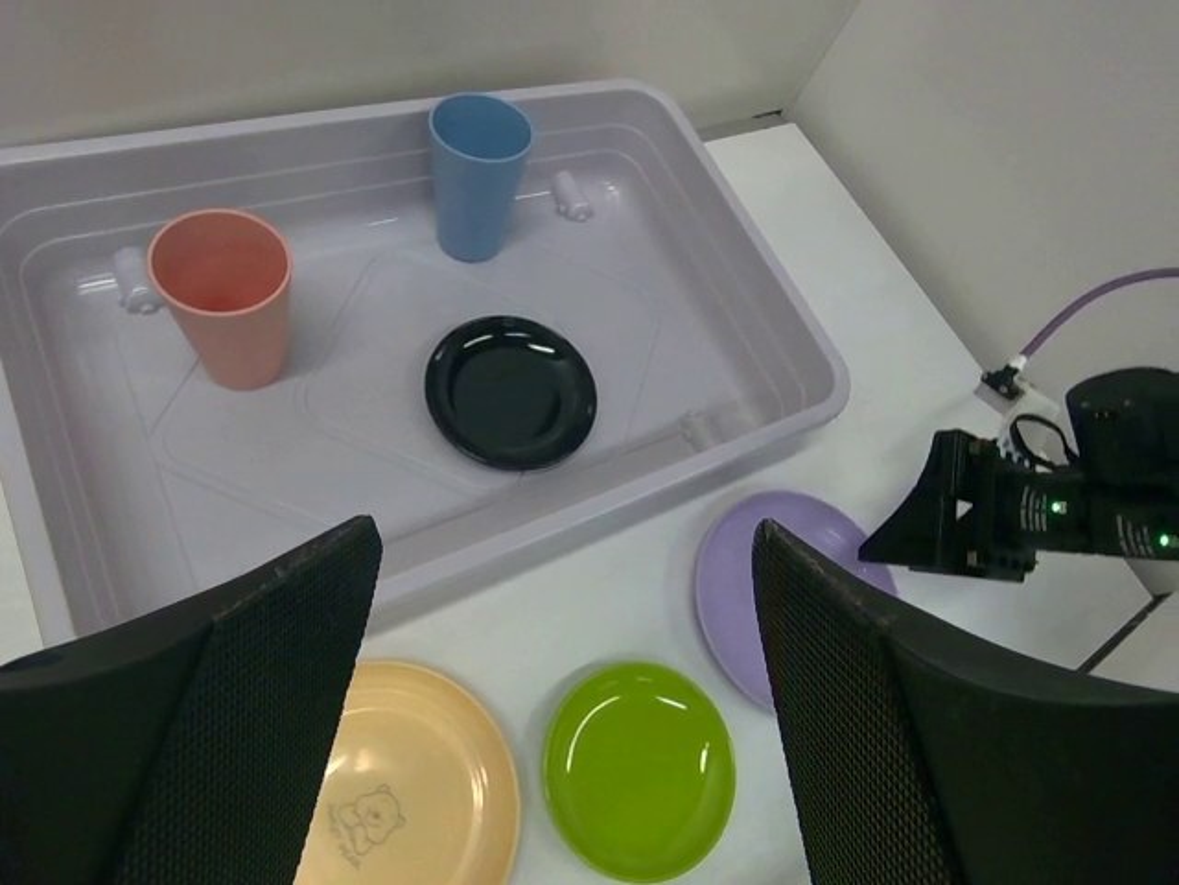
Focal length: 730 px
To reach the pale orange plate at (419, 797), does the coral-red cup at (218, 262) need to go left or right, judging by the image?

Right.

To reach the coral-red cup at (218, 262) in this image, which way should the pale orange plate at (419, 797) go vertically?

Up.

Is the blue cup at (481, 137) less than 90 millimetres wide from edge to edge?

Yes.

